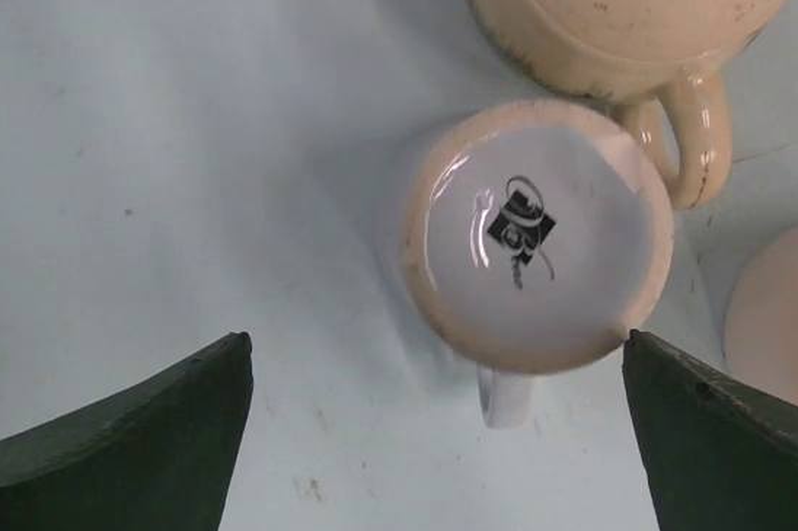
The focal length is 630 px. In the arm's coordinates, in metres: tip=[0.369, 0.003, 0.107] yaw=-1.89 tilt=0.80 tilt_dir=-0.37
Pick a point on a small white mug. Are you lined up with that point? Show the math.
Small white mug: pixel (524, 232)
Spot straight below the gripper: (439, 347)
Offset right in the picture ≈ 0.023 m
Offset up in the picture ≈ 0.027 m
Picture right, in the arm's axes = (cos(yaw), sin(yaw)) = (cos(-1.89), sin(-1.89)) = (-0.314, -0.949)
Picture up, in the arm's axes = (-sin(yaw), cos(yaw)) = (0.949, -0.314)
Move = offset right × picture right + offset up × picture up = 0.023 × (-0.314, -0.949) + 0.027 × (0.949, -0.314) = (0.018, -0.030) m
Goal = tip + move = (0.369, 0.003) + (0.018, -0.030) = (0.387, -0.027) m
Distance to move = √(0.018² + (-0.030)²) = 0.035 m
Lined up (within 0.02 m)? 0.035 ≥ 0.02, so no
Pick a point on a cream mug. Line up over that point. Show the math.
Cream mug: pixel (623, 5)
Spot straight below the gripper: (439, 347)
Offset right in the picture ≈ 0.048 m
Offset up in the picture ≈ 0.085 m
Picture right, in the arm's axes = (cos(yaw), sin(yaw)) = (cos(-1.89), sin(-1.89)) = (-0.314, -0.949)
Picture up, in the arm's axes = (-sin(yaw), cos(yaw)) = (0.949, -0.314)
Move = offset right × picture right + offset up × picture up = 0.048 × (-0.314, -0.949) + 0.085 × (0.949, -0.314) = (0.066, -0.072) m
Goal = tip + move = (0.369, 0.003) + (0.066, -0.072) = (0.435, -0.069) m
Distance to move = √(0.066² + (-0.072)²) = 0.098 m
Lined up before moving (within 0.02 m)? 0.098 ≥ 0.02, so no
